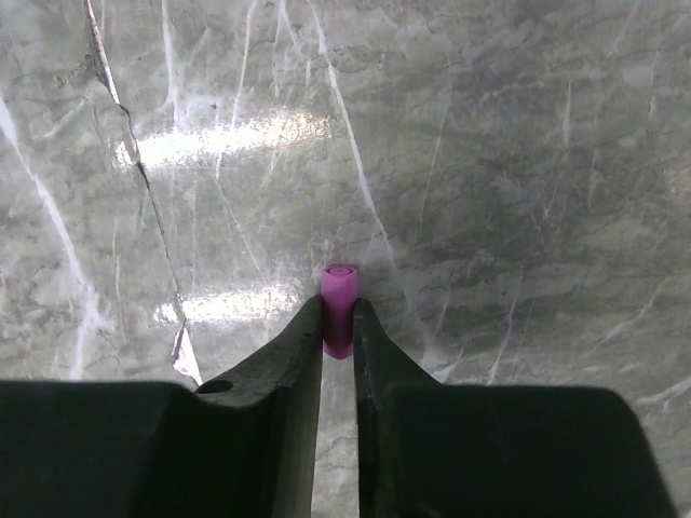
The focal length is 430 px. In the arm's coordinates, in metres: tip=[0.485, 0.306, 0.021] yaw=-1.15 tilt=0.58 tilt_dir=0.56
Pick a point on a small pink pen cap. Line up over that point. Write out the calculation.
Small pink pen cap: at (339, 284)
Spot straight below the gripper: (338, 309)
Offset right in the picture ≈ 0.001 m
Offset up in the picture ≈ 0.013 m
Picture right, in the arm's axes = (cos(yaw), sin(yaw)) = (cos(-1.15), sin(-1.15)) = (0.408, -0.913)
Picture up, in the arm's axes = (-sin(yaw), cos(yaw)) = (0.913, 0.408)
Move = offset right * picture right + offset up * picture up = 0.001 * (0.408, -0.913) + 0.013 * (0.913, 0.408) = (0.012, 0.004) m
New position = tip + move = (0.485, 0.306) + (0.012, 0.004) = (0.497, 0.310) m
Length of the move = sqrt(0.012^2 + 0.004^2) = 0.013 m
Lined up to begin with (within 0.02 m)? 0.013 < 0.02, so yes
